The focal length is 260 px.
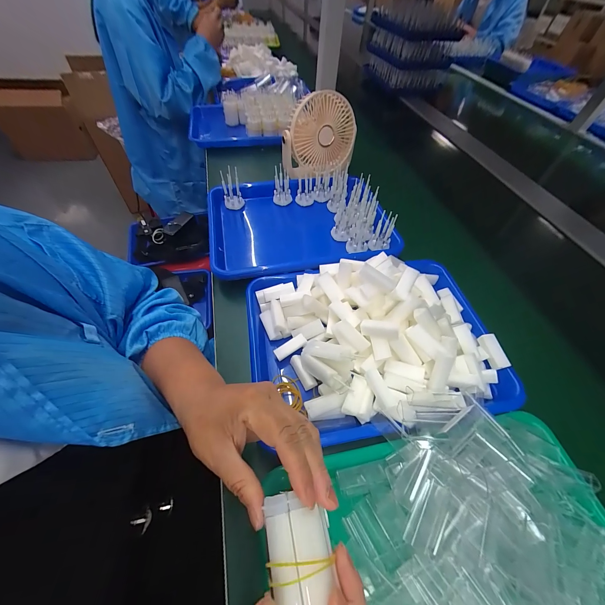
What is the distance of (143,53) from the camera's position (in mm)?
687

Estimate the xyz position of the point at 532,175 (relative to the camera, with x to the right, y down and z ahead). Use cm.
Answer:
(90.4, -49.8, 103.6)

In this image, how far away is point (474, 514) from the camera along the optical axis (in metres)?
0.23

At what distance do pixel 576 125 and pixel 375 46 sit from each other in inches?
31.82

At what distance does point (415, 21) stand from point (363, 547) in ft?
4.75

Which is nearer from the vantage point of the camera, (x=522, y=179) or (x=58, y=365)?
(x=58, y=365)

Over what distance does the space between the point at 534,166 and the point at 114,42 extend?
4.775ft

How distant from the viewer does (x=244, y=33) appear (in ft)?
3.68

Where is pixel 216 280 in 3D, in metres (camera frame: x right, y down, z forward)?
(-0.138, -0.035, 0.424)

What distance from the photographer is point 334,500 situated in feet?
0.55

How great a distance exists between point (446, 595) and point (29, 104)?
2.57 meters

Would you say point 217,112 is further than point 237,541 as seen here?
Yes

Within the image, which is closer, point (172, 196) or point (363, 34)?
point (172, 196)

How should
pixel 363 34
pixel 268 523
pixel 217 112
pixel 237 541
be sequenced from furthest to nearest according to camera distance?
pixel 363 34 → pixel 217 112 → pixel 237 541 → pixel 268 523

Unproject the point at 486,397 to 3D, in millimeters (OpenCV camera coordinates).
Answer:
(236, 121, 337)

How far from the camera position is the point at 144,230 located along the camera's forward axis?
939 millimetres

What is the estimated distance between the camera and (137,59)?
0.71m

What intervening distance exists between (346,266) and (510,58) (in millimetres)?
1454

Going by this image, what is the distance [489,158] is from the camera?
1147 millimetres

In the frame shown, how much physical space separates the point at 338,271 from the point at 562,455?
324 mm

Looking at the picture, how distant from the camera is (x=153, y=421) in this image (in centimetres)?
21.9

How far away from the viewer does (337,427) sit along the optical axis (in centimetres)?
30.0

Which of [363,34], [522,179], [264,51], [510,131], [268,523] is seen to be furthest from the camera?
[363,34]
